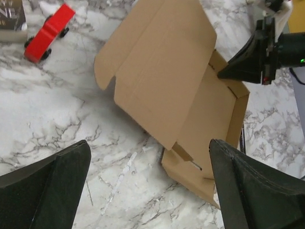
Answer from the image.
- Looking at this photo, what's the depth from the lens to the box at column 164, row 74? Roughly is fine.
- ~297 millimeters
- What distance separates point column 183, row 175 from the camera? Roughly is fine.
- ~332 millimeters
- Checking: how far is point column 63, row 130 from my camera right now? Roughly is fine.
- ~265 millimeters
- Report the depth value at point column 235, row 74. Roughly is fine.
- ~421 millimeters
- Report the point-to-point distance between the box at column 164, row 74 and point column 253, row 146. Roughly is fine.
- ~326 millimeters
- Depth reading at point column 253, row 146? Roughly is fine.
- ~506 millimeters
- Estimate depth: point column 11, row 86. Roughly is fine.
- ~242 millimeters
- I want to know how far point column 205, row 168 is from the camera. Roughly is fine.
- ~387 millimeters
